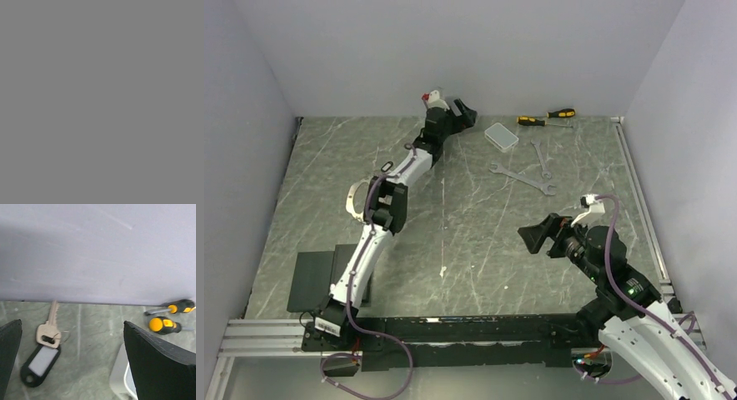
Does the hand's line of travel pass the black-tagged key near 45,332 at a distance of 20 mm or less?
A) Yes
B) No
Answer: B
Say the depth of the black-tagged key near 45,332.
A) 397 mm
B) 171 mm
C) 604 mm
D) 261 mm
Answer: B
